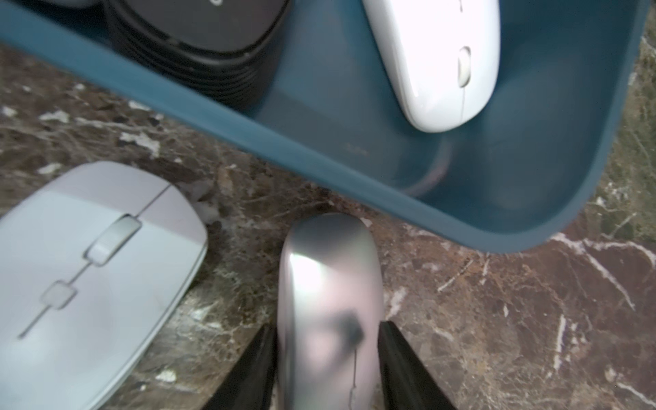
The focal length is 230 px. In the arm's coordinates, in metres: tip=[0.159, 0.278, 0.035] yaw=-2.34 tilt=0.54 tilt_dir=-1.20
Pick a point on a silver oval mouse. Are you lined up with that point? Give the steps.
Silver oval mouse: pixel (331, 309)
Where the gripper would land: (326, 336)
Error right in the picture: about 0.002 m
Error up in the picture: about 0.011 m
Picture right, in the arm's axes = (cos(yaw), sin(yaw)) = (cos(-2.34), sin(-2.34)) = (-0.696, -0.718)
Picture up, in the arm's axes = (-sin(yaw), cos(yaw)) = (0.718, -0.696)
Move = error right * picture right + error up * picture up = 0.002 * (-0.696, -0.718) + 0.011 * (0.718, -0.696) = (0.007, -0.009) m
New position = tip + move = (0.159, 0.278) + (0.007, -0.009) = (0.166, 0.269) m
Distance to move = sqrt(0.007^2 + (-0.009)^2) = 0.011 m
Lined up (within 0.02 m)? 0.011 < 0.02, so yes
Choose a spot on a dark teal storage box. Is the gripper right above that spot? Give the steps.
Dark teal storage box: pixel (329, 125)
Where the gripper would land: (326, 336)
Error right in the picture: about 0.006 m
Error up in the picture: about 0.090 m
Picture right, in the arm's axes = (cos(yaw), sin(yaw)) = (cos(-2.34), sin(-2.34)) = (-0.696, -0.718)
Picture up, in the arm's axes = (-sin(yaw), cos(yaw)) = (0.718, -0.696)
Move = error right * picture right + error up * picture up = 0.006 * (-0.696, -0.718) + 0.090 * (0.718, -0.696) = (0.060, -0.067) m
New position = tip + move = (0.159, 0.278) + (0.060, -0.067) = (0.219, 0.211) m
Distance to move = sqrt(0.060^2 + (-0.067)^2) = 0.090 m
Lined up (within 0.02 m)? 0.090 >= 0.02, so no
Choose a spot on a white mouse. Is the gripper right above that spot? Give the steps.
White mouse: pixel (438, 39)
Where the gripper would land: (326, 336)
Error right in the picture: about 0.051 m
Error up in the picture: about 0.122 m
Picture right, in the arm's axes = (cos(yaw), sin(yaw)) = (cos(-2.34), sin(-2.34)) = (-0.696, -0.718)
Picture up, in the arm's axes = (-sin(yaw), cos(yaw)) = (0.718, -0.696)
Move = error right * picture right + error up * picture up = 0.051 * (-0.696, -0.718) + 0.122 * (0.718, -0.696) = (0.052, -0.122) m
New position = tip + move = (0.159, 0.278) + (0.052, -0.122) = (0.211, 0.156) m
Distance to move = sqrt(0.052^2 + (-0.122)^2) = 0.133 m
Lined up (within 0.02 m)? 0.133 >= 0.02, so no
